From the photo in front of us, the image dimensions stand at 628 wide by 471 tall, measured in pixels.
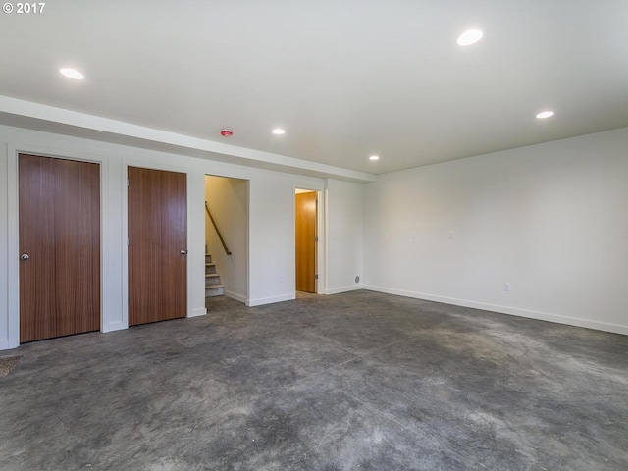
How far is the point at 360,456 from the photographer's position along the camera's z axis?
5.50 ft

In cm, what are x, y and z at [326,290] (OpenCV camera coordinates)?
(25, 114, 621)

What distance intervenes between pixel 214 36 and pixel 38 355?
11.4ft

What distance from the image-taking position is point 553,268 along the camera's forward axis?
14.0 feet

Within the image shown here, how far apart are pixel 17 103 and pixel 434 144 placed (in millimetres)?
4825

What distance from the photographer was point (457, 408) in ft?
7.02

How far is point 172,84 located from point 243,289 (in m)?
3.74

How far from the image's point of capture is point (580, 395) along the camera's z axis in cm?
232

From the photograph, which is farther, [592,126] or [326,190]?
[326,190]

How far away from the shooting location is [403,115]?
3287 millimetres

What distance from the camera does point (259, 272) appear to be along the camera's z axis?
535 centimetres

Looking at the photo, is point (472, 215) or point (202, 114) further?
point (472, 215)

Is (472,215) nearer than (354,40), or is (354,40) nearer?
(354,40)

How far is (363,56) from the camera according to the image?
2.21 m

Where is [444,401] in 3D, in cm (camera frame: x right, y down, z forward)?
(96, 123, 223)

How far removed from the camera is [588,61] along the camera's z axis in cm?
229

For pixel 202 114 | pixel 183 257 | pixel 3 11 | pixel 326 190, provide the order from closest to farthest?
1. pixel 3 11
2. pixel 202 114
3. pixel 183 257
4. pixel 326 190

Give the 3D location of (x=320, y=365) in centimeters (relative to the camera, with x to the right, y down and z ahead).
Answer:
(6, 123, 285)

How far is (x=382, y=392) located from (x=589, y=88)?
323cm

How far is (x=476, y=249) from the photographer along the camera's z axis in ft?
16.6

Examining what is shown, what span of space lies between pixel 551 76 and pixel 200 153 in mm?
4056

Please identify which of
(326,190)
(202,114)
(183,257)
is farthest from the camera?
(326,190)

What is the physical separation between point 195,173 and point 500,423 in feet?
14.9
